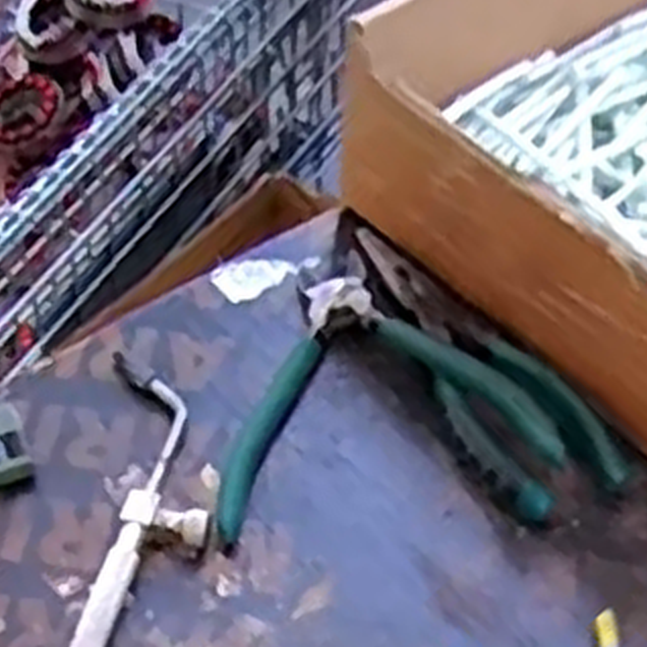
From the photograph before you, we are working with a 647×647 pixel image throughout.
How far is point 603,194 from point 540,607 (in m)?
0.206

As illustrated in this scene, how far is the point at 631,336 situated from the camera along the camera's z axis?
1.543 ft

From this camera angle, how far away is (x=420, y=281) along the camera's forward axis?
1.830ft

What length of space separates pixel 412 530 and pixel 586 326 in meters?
0.097

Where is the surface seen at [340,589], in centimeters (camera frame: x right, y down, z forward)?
(0.7, 9.6, 46.5)

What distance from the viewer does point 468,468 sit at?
502 millimetres

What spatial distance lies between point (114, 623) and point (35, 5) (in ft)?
3.468

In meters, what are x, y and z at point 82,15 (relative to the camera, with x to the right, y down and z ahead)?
(-0.245, -0.311, 1.337)

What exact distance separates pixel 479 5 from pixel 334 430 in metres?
0.199

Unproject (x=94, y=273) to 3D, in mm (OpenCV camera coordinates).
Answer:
(-183, -40, 1034)

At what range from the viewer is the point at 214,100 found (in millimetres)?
1126

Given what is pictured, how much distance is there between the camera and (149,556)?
0.464 m

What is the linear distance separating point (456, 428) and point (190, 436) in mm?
103

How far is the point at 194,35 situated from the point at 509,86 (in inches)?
19.86

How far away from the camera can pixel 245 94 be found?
1.159 m

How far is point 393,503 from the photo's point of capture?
493 millimetres

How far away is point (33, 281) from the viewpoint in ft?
3.132

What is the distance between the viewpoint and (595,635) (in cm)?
45.2

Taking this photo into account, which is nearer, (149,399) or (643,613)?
(643,613)
